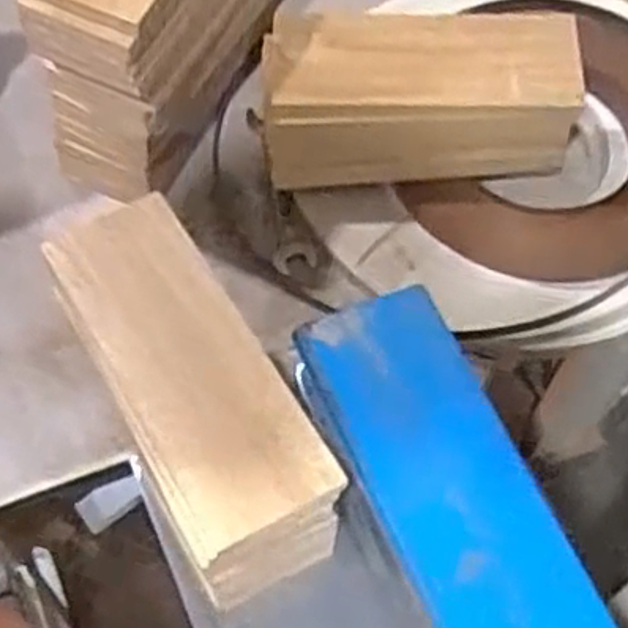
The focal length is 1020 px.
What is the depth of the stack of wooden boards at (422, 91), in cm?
83.6
